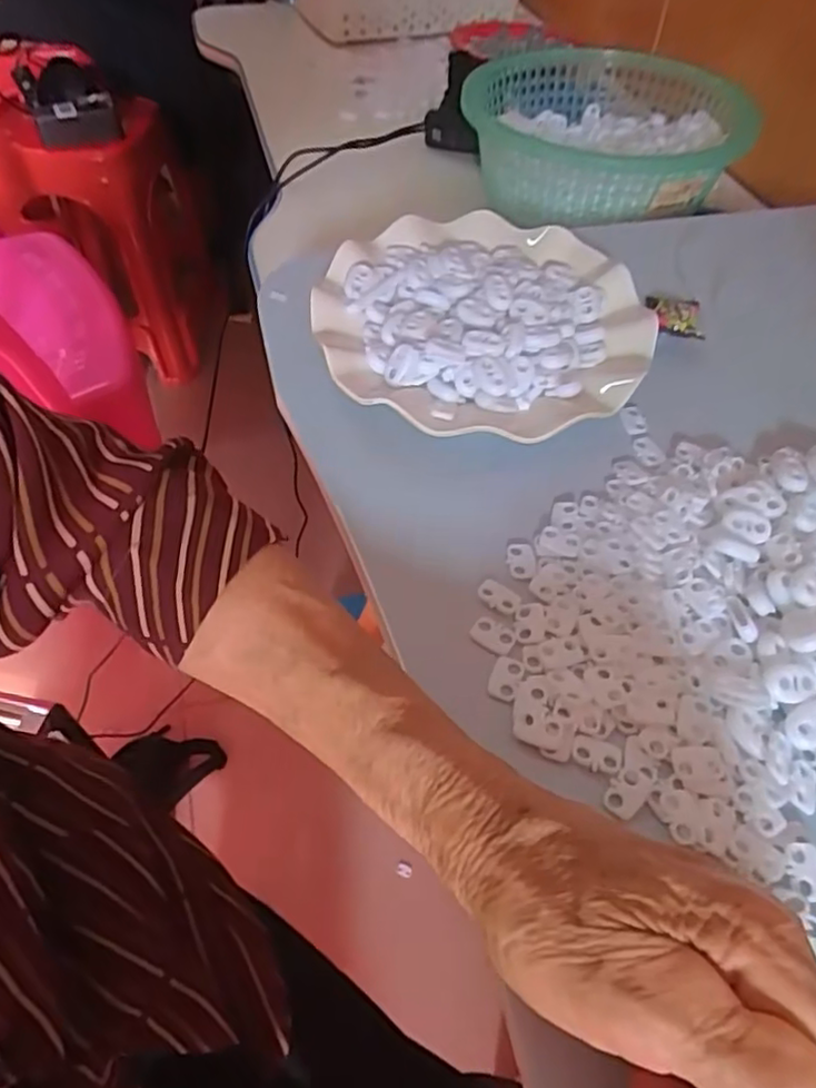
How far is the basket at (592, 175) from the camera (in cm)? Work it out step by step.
Edges: (478, 145), (761, 117)
Physical size ≈ 23.3 cm
Size in pixels = sqrt((761 - 478)^2 + (145 - 117)^2) = 284 px
Focal length ≈ 700 px
Depth = focal length * physical size / size in pixels = 700 * 23.3 / 284 = 57.4 cm
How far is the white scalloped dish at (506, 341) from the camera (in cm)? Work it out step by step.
Edges: (309, 308), (659, 334)
Physical size ≈ 19.3 cm
Size in pixels = sqrt((659 - 309)^2 + (334 - 308)^2) = 351 px
Depth = focal length * physical size / size in pixels = 700 * 19.3 / 351 = 38.5 cm
